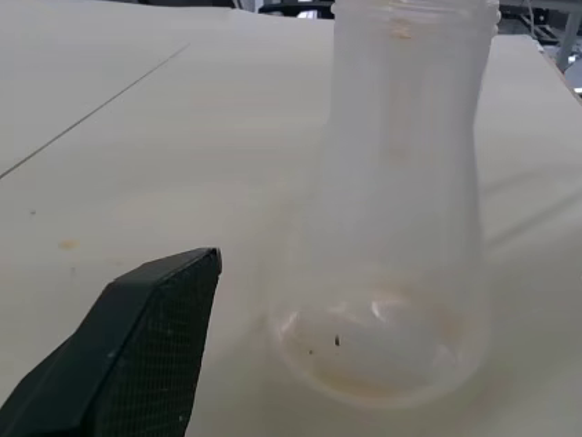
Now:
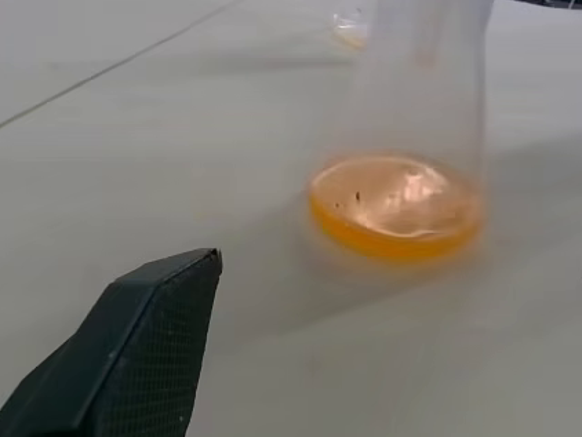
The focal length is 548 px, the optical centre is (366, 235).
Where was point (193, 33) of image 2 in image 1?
[118, 97]
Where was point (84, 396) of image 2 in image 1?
on the gripper
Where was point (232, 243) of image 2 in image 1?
hidden
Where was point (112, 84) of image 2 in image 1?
[31, 165]
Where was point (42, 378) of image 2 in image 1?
on the gripper
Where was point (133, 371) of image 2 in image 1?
on the gripper
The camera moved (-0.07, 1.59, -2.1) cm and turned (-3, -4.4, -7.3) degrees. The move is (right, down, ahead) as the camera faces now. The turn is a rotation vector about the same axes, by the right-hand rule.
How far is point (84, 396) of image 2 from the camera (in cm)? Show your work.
Same point in image 1: it moves with the camera, so can't triangulate
Depth ≈ 5.8 cm
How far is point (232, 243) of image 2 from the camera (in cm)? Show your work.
Same point in image 1: hidden, so can't triangulate
Depth ≈ 22.7 cm
